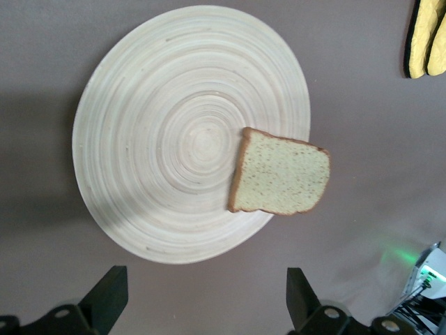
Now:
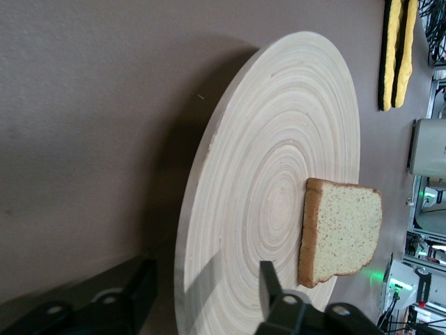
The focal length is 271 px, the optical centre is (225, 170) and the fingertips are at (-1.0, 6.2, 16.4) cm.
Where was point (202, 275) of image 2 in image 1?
[102, 163]
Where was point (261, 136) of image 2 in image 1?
[172, 85]
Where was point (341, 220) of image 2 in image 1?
[272, 167]
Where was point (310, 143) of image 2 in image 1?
[245, 97]
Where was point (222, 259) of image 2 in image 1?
[131, 162]
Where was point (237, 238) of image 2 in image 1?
[149, 153]
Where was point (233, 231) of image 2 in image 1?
[144, 147]
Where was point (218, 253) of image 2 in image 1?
[125, 157]
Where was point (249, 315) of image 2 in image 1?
[163, 210]
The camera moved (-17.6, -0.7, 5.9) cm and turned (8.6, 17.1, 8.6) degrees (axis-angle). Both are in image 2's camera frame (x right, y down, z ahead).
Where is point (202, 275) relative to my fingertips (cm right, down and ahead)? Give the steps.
Same point in image 1: (102, 163)
Lens distortion: small
With the camera's turn undone = (102, 163) rotated by (-8.6, -17.1, -8.6) degrees = (-14, 237)
Shift in x = -14 − 202 = -216 px
Pixels from centre = -14 − 225 = -239 px
Depth = (focal length × move right − pixels from centre × move ahead) ÷ shift = (271 × (-17.6) − (-239) × 5.9) ÷ (-216) = (-4769.6 − (-1410.1)) ÷ (-216) = -3359.5 ÷ (-216) = 15.6 cm
Right of the camera = (x − centre x) × depth ÷ focal length = (202 − 225) × 15.6 ÷ 271 = -1.3 cm
Down from the camera = (y − centre y) × depth ÷ focal length = (275 − 170) × 15.6 ÷ 271 = 6.0 cm
From the fingertips = (right, down, depth) − fingertips = (-1.3, 6.0, 15.6) − (-1.0, 6.2, 16.4) = (-0.3, -0.2, -0.8) cm
If I closed now, would that point be between the fingertips? yes
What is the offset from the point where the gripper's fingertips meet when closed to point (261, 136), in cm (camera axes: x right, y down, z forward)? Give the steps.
Same point in image 1: (172, 85)
Lens distortion: small
With the camera's turn undone = (172, 85) rotated by (-8.6, -17.1, -8.6) degrees = (73, 137)
Shift in x = 73 − 261 = -188 px
Pixels from centre = 73 − 225 = -152 px
Depth = (focal length × move right − pixels from centre × move ahead) ÷ shift = (271 × (-17.6) − (-152) × 5.9) ÷ (-188) = (-4769.6 − (-896.8)) ÷ (-188) = -3872.8 ÷ (-188) = 20.6 cm
Right of the camera = (x − centre x) × depth ÷ focal length = (261 − 225) × 20.6 ÷ 271 = 2.7 cm
Down from the camera = (y − centre y) × depth ÷ focal length = (136 − 170) × 20.6 ÷ 271 = -2.6 cm
From the fingertips = (right, down, depth) − fingertips = (2.7, -2.6, 20.6) − (-1.0, 6.2, 16.4) = (3.7, -8.8, 4.2) cm
If I closed now, would that point be between the fingertips? no
